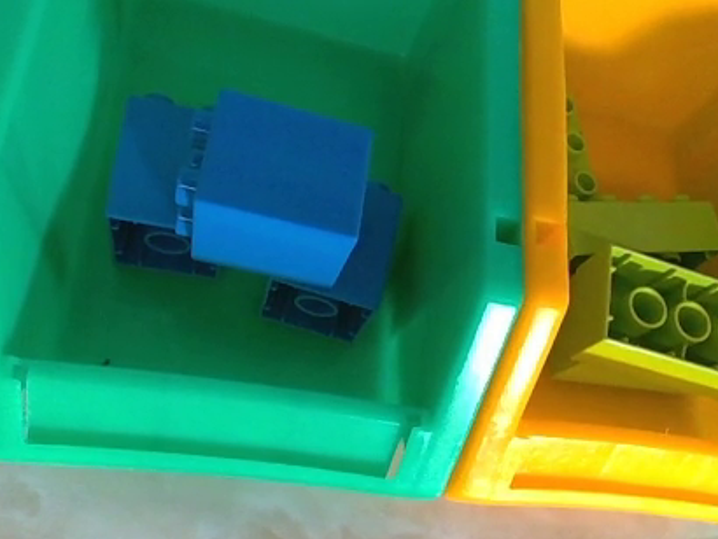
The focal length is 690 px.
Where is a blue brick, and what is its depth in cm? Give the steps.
Pixel: (279, 184)
Edges: (200, 171), (362, 216)
Size in the image = sqrt((362 - 200)^2 + (216 - 171)^2) = 168 px
Physical size ≈ 3.8 cm
Depth = focal length * physical size / size in the image = 690 * 3.8 / 168 = 15.6 cm
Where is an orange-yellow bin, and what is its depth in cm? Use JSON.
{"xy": [704, 58], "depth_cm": 25.2}
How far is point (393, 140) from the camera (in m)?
0.247
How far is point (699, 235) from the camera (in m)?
0.236
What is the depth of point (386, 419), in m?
0.174
